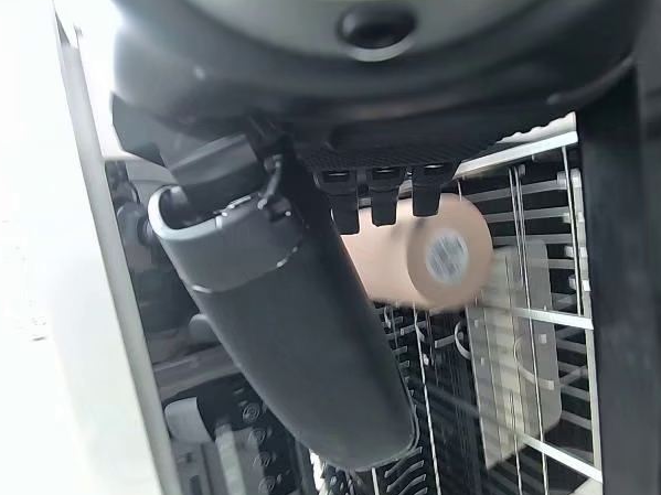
How far off is the surface at (380, 436) from whoever took this picture? Answer: 83 mm
If you measured straight from the surface at (628, 345) to the surface at (315, 449) with a ruler, what would you get? Answer: 87 mm
For this image, determine the depth of the surface at (284, 314). Answer: 67 mm
